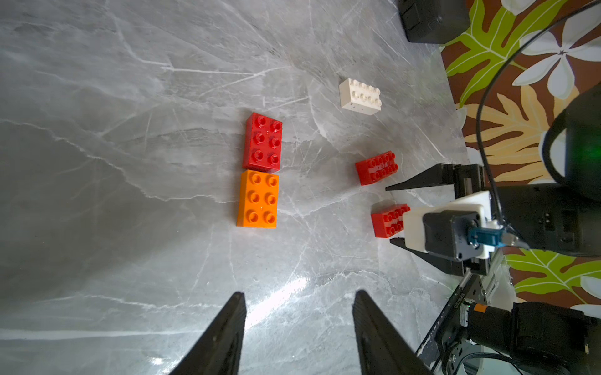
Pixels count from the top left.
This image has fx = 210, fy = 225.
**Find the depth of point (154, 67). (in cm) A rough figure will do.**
18 centimetres

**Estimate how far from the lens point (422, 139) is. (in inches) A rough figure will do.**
16 inches

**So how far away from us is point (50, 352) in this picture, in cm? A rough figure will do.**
13 centimetres

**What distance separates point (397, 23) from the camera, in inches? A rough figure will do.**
17 inches

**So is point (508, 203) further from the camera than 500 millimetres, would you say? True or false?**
false

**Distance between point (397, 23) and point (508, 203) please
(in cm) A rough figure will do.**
39 centimetres

